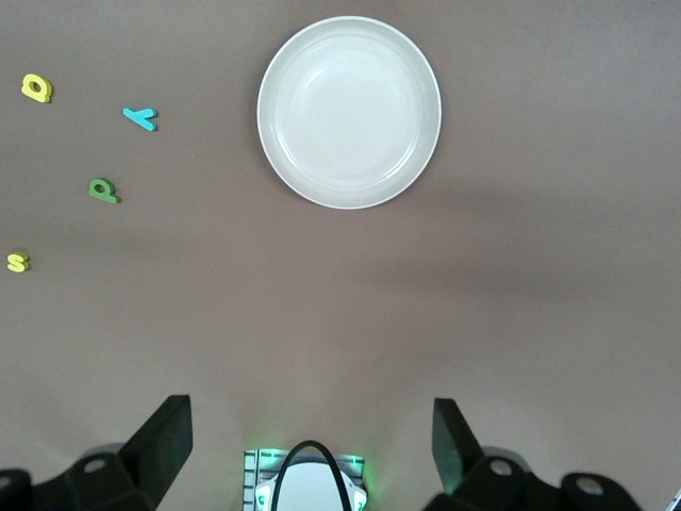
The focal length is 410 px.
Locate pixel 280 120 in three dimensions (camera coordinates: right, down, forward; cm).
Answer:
(-6.9, -15.1, 45.4)

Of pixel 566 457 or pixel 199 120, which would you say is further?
pixel 566 457

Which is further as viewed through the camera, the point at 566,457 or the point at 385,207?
the point at 566,457

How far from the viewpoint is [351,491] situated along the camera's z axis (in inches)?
26.33

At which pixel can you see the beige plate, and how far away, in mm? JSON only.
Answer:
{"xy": [349, 111], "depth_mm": 457}

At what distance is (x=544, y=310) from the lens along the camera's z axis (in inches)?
22.36

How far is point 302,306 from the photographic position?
1.830 ft

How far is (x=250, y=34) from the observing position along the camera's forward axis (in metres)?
0.43

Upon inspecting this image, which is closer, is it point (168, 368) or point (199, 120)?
point (199, 120)

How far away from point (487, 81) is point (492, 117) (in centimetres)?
3.9

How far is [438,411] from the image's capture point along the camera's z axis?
0.459 ft

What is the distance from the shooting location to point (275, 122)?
1.484ft

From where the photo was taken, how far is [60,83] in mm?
442

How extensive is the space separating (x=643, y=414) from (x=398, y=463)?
39.8 centimetres

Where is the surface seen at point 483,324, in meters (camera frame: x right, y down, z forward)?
(0.196, 0.094, 0.575)

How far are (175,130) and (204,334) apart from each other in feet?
0.90

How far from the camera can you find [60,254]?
52.1cm

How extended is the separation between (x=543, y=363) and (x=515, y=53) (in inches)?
16.73
